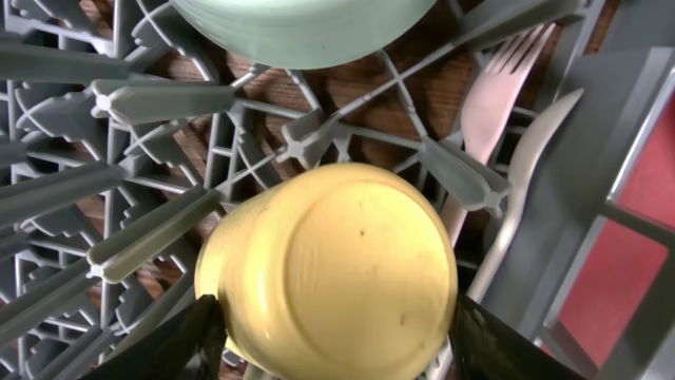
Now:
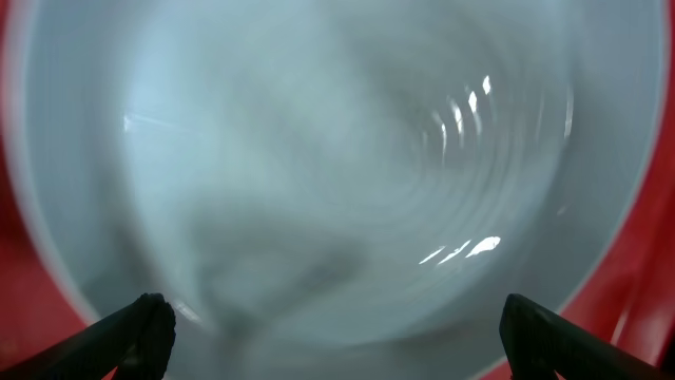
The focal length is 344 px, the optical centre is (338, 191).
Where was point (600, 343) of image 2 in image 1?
on the gripper
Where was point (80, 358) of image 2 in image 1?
on the gripper
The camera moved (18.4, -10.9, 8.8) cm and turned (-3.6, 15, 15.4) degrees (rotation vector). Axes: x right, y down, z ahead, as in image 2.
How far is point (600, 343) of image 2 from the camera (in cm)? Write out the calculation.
Match in image 1: it moves with the camera, so can't triangulate
Estimated depth: about 6.5 cm
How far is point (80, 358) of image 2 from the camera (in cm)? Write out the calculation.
Match in image 1: it moves with the camera, so can't triangulate
Estimated depth: about 6.3 cm
